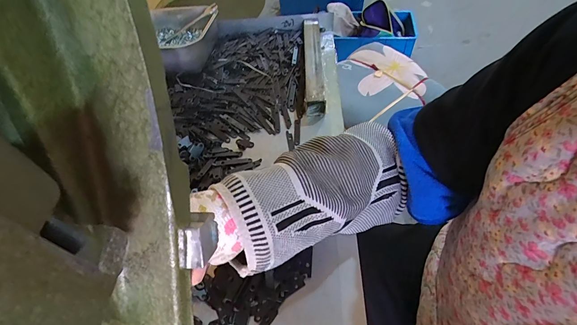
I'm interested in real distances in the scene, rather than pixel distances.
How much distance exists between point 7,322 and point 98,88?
78mm

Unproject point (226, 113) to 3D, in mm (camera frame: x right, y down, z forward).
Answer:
(-98, -78, 480)

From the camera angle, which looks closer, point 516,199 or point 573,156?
point 573,156

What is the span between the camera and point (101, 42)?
103 millimetres

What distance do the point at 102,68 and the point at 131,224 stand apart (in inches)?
2.46

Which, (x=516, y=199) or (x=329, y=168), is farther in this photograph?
(x=329, y=168)

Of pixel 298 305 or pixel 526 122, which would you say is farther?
pixel 298 305

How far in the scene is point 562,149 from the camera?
0.184m

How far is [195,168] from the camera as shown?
40.6cm

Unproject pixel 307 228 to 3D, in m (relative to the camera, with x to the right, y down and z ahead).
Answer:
(0.017, 0.059, 0.269)

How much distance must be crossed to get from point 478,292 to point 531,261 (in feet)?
0.200

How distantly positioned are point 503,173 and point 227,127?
0.354 m

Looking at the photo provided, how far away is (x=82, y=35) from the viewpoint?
0.336ft

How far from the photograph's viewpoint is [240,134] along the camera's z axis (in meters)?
0.458

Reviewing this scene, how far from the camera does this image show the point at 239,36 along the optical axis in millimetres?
619

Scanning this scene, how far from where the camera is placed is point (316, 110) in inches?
18.35

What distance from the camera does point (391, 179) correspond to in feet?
1.032

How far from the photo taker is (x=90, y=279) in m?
0.086

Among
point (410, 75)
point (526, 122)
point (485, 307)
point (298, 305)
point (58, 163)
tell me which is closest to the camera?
point (58, 163)

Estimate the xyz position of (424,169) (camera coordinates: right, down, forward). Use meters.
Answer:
(0.135, 0.007, 0.298)

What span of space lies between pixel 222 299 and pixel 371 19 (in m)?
1.786

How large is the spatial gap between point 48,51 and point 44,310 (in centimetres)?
8.2

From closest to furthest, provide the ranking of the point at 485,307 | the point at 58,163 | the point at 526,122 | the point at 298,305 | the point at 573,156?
the point at 58,163 → the point at 573,156 → the point at 526,122 → the point at 485,307 → the point at 298,305
